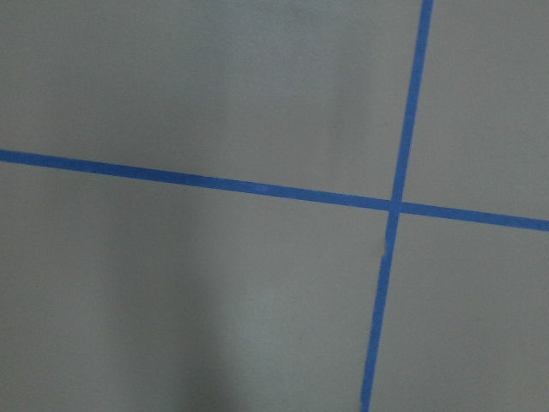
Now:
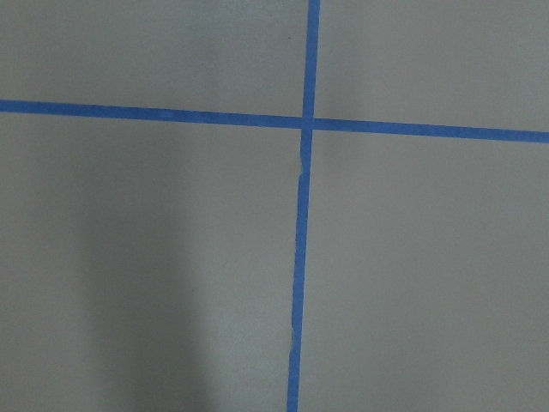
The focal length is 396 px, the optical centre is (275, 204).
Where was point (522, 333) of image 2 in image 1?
out of view
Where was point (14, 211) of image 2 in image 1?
[107, 270]
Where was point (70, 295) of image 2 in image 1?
[153, 354]
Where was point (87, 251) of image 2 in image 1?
[173, 313]
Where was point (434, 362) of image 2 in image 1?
out of view
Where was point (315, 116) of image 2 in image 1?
[403, 200]
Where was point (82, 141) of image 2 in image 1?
[180, 208]
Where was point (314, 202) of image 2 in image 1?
[394, 283]
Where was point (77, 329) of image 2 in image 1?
[156, 387]
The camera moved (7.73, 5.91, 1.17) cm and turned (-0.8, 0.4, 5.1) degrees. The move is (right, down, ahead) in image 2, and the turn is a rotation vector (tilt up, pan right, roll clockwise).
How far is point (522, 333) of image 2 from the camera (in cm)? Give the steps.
Match in image 1: out of view, so can't triangulate
Depth by eye ≈ 37.9 cm
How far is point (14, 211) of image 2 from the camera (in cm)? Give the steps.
Match in image 1: (107, 270)
Lens distortion: small
Without the rotation = (107, 270) rotated by (0.8, -0.4, -5.1) degrees = (110, 279)
Disparity in x = 110 - 14 = 96 px
Pixels from centre = 110 - 275 = -165 px
Depth = (focal length × move right - pixels from centre × move ahead) / disparity = (396 × 7.73 - (-165) × 1.17) / 96 = (3061.08 - (-193.05)) / 96 = 3254.13 / 96 = 33.9 cm
